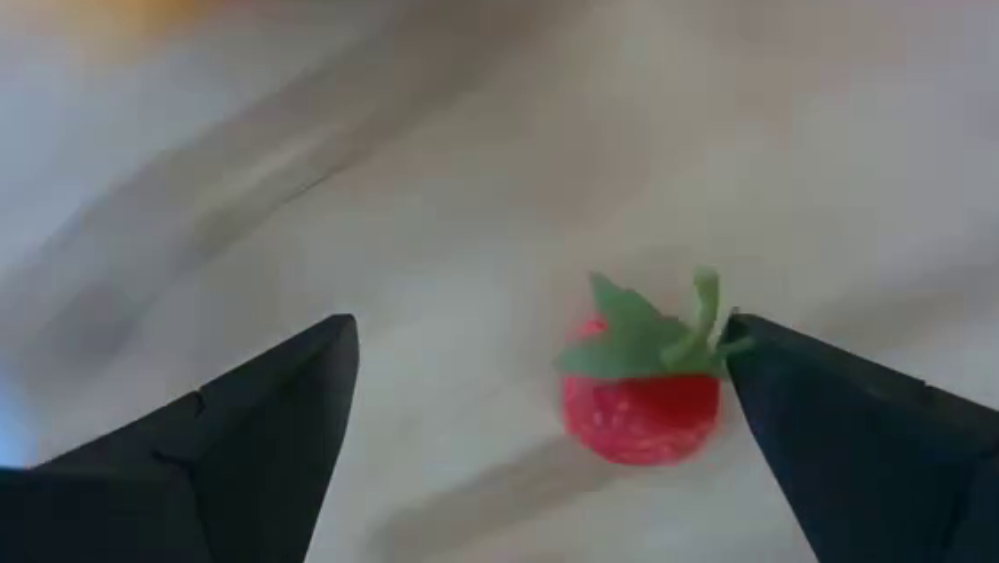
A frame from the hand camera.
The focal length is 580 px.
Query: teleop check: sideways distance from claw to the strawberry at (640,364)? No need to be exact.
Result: 2 centimeters to the right
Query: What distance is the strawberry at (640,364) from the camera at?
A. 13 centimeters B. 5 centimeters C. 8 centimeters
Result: A
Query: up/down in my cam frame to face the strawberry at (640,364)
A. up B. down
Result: B
